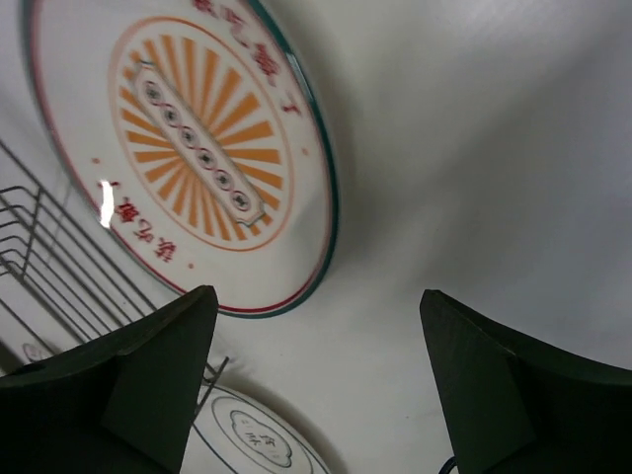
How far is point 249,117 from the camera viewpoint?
0.179 metres

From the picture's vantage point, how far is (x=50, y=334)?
0.570 metres

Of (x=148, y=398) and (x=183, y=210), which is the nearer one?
(x=148, y=398)

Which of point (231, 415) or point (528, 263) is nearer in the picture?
point (528, 263)

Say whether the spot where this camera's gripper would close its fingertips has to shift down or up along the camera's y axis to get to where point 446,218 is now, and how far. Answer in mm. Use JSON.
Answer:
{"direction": "up", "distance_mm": 31}

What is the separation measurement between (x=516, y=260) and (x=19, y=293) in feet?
2.086

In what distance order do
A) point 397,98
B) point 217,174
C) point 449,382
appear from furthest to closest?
point 217,174 → point 397,98 → point 449,382

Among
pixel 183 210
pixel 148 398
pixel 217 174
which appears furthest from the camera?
pixel 183 210

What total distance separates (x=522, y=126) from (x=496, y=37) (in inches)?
1.16

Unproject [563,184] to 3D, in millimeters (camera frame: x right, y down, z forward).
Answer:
(81, -19, 130)

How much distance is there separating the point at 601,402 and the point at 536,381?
0.055 feet

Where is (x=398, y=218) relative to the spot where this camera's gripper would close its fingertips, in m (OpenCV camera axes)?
(0.035, -0.032, 0.020)

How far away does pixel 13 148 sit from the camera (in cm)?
31.8

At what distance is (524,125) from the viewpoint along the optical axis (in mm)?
127

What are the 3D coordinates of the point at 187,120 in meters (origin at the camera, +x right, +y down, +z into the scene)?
(-0.070, -0.062, 0.200)

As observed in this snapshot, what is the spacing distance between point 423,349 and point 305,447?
0.185 m

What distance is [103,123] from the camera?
236 mm

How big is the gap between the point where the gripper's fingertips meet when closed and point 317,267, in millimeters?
37

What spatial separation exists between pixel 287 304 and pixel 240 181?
70mm

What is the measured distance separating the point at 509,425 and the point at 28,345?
83.2cm

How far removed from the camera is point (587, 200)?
129 millimetres

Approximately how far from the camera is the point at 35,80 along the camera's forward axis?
243 millimetres

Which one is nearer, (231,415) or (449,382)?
(449,382)

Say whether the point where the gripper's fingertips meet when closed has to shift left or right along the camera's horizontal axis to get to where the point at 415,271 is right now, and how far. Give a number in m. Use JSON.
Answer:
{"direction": "right", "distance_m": 0.045}

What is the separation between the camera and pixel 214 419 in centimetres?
40.1

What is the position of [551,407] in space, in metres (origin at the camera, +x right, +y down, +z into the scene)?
(0.039, 0.029, 0.066)

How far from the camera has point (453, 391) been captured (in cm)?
11.5
